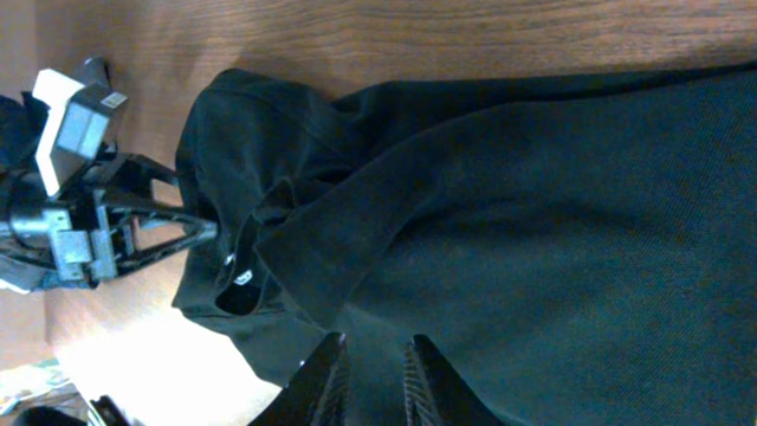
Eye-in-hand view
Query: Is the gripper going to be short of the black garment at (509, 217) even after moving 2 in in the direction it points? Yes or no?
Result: Yes
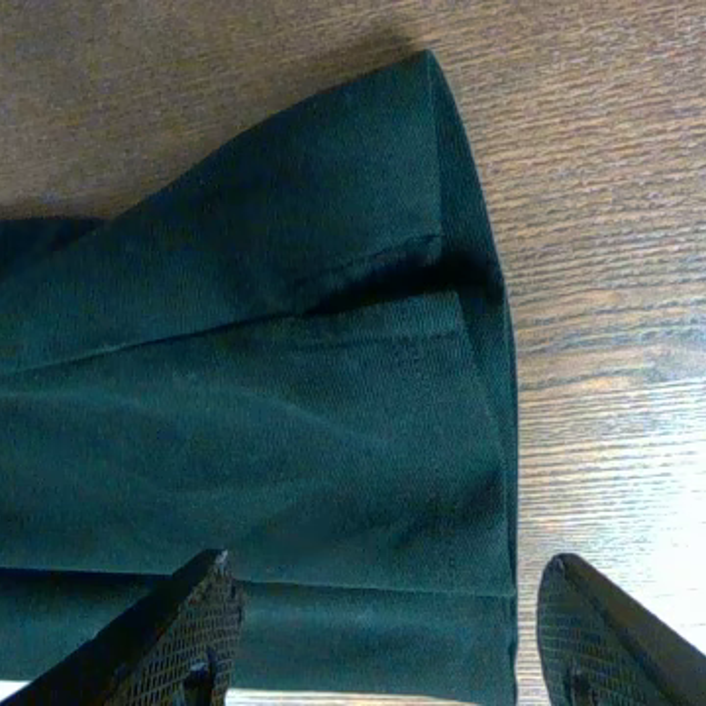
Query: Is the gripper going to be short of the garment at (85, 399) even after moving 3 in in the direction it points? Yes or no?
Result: Yes
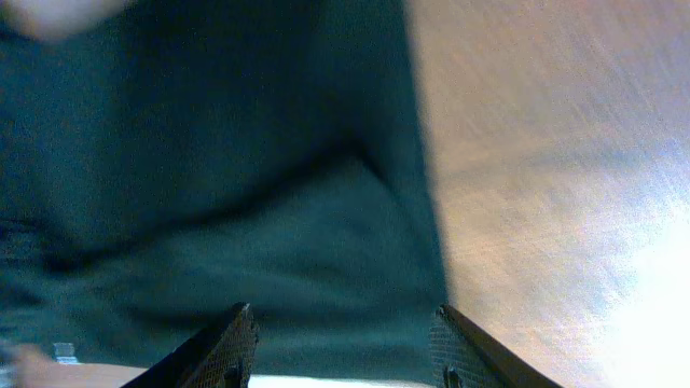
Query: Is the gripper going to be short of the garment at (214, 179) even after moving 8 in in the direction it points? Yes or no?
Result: No
